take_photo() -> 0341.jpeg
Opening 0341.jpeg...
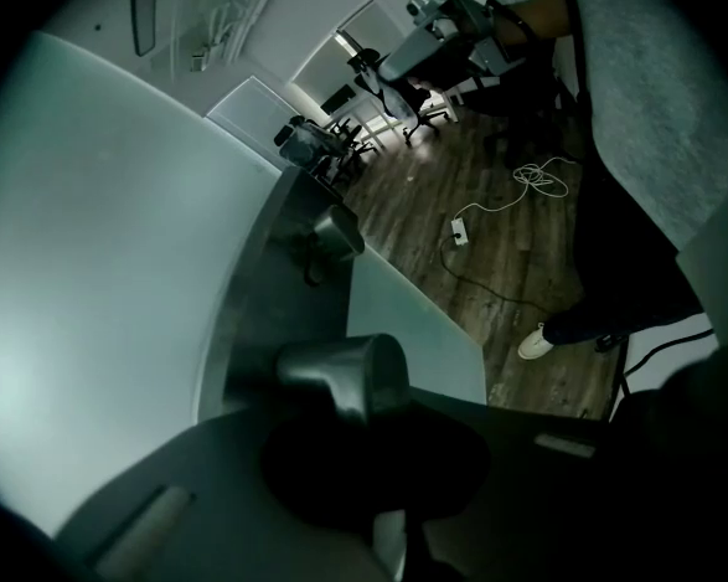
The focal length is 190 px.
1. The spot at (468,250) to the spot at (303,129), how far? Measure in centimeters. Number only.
268
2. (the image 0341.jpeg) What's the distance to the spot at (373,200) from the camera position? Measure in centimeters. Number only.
193
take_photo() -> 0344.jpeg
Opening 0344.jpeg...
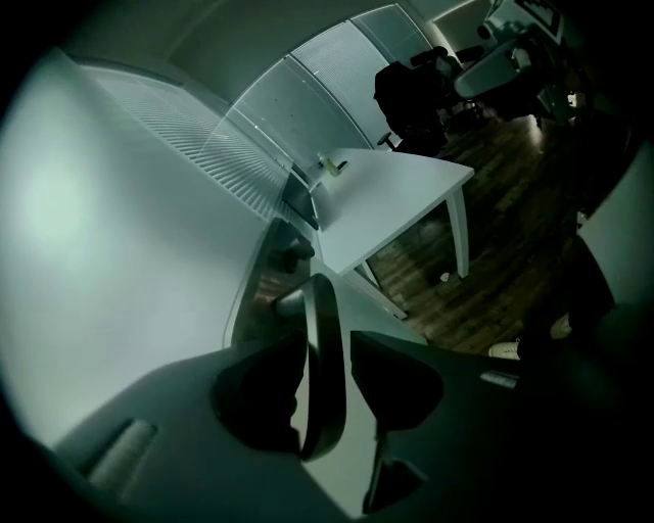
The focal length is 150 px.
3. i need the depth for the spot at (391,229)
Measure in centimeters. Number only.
45
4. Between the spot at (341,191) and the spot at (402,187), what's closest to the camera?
spot at (402,187)
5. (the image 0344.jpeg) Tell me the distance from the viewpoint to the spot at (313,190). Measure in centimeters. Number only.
129
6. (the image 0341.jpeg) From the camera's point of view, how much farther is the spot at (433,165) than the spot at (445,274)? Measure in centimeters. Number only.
45
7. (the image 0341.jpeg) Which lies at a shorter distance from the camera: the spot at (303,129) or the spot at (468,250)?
spot at (468,250)
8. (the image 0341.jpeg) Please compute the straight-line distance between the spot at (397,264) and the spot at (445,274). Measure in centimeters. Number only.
40
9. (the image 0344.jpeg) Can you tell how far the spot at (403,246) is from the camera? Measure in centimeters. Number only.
127
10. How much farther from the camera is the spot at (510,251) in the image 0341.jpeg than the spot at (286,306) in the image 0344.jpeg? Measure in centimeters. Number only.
76
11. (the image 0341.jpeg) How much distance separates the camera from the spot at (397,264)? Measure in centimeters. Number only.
138
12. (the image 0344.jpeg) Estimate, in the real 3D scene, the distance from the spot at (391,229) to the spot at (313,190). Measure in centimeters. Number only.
103
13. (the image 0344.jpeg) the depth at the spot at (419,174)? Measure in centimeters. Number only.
49
